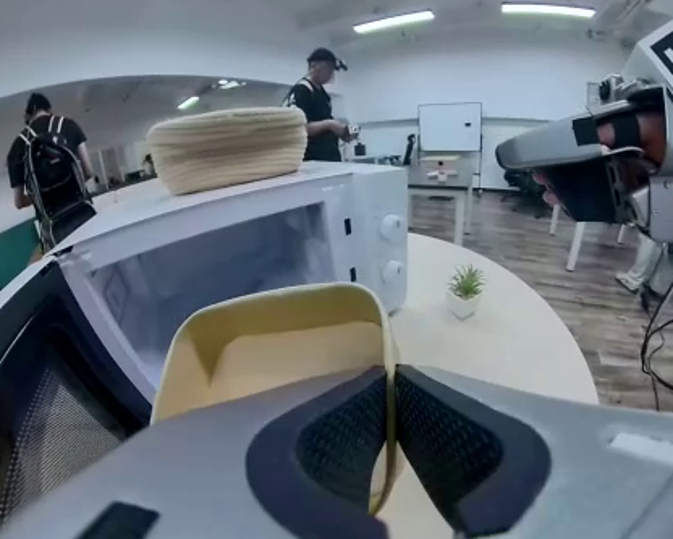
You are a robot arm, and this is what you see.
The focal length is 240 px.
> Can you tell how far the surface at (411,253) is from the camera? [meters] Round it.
Approximately 0.66 meters.
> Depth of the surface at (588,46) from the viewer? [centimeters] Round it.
It's about 172 centimeters away.
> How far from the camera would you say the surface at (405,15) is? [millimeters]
I'd say 2287 millimeters.
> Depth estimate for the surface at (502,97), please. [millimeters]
The depth is 3094 millimeters.
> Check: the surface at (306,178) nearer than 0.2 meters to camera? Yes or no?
no
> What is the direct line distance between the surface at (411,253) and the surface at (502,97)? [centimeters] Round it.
Around 472 centimeters, point to point.
